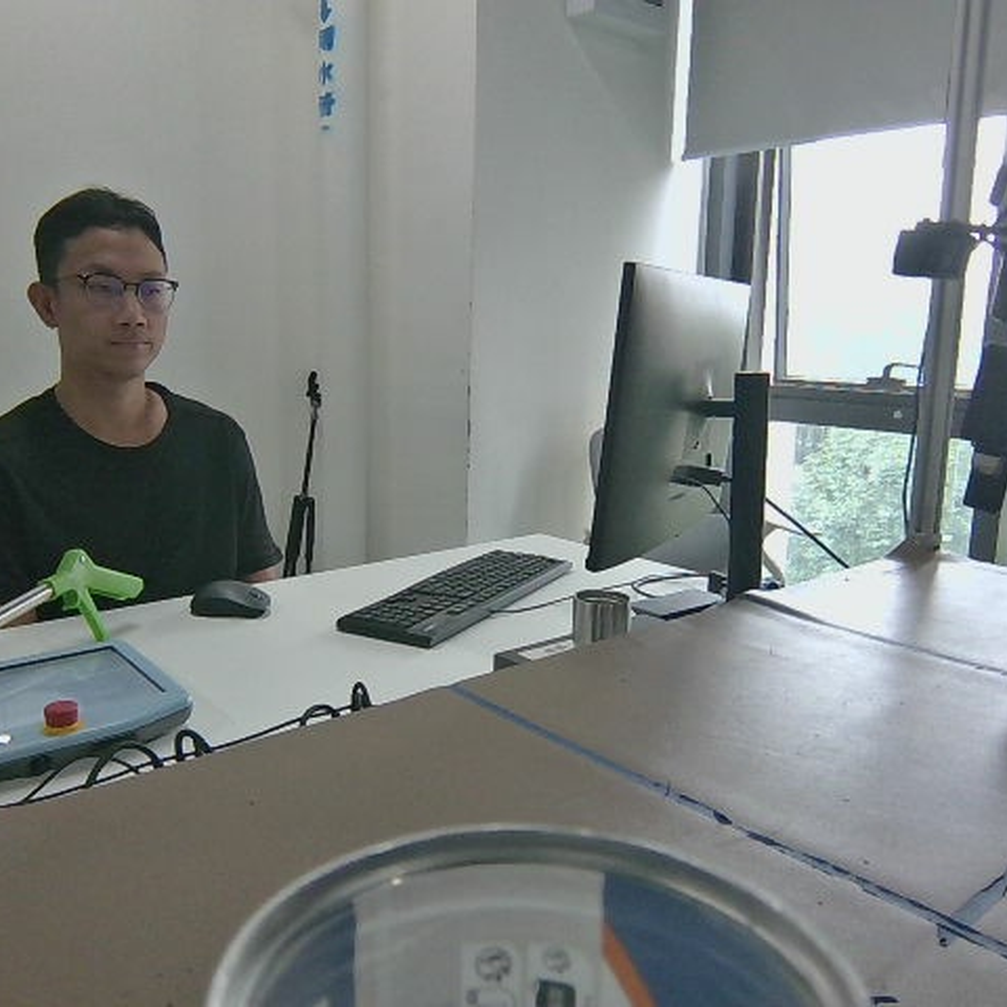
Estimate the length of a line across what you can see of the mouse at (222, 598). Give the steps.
True span ≈ 9.9 cm
Edge pixels: (194, 597), (269, 600)
Span in pixels = √((269 - 194)² + (600 - 597)²) = 75 px
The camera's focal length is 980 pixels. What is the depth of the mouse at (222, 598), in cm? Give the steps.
Distance from the camera = focal length × true span / span in pixels = 980 × 9.9 / 75 = 129.4 cm
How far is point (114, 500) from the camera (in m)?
1.382
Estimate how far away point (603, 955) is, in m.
0.454
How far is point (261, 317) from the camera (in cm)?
275.8
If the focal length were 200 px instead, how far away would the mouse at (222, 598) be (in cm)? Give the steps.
Distance from the camera = focal length × true span / span in pixels = 200 × 9.9 / 75 = 26.4 cm
